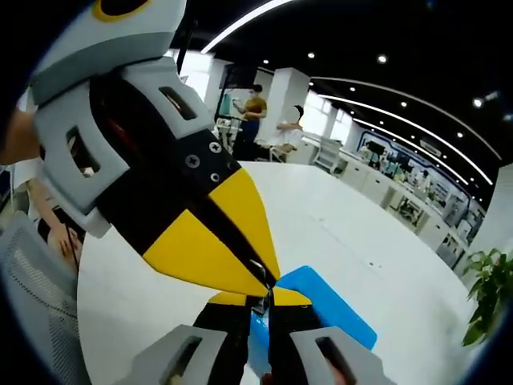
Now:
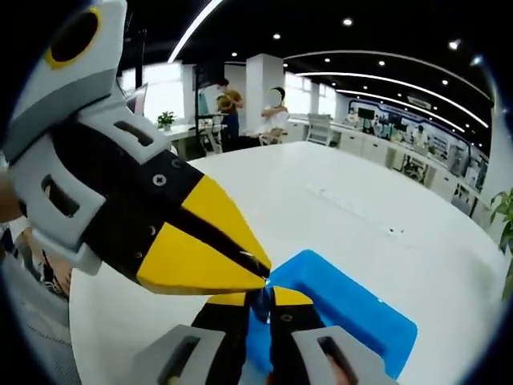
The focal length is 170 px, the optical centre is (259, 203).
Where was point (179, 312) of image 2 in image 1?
[196, 299]
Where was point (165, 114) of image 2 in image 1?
hidden
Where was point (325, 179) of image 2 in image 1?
[326, 208]
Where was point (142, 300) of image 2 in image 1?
[161, 284]
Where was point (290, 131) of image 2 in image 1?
[300, 149]
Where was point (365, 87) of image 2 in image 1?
[381, 122]
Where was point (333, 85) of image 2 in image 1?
[352, 113]
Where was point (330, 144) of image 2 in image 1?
[335, 171]
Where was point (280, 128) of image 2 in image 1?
[291, 145]
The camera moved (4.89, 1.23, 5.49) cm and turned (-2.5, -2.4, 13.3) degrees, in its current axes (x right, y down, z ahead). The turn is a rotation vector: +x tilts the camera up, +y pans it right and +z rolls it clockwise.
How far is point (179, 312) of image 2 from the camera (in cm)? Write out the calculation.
Same point in image 1: (196, 299)
Lens distortion: too large to triangulate
Depth by eye ≈ 15.7 cm
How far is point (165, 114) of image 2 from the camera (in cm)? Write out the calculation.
Same point in image 1: hidden, so can't triangulate
Depth by eye ≈ 235.6 cm
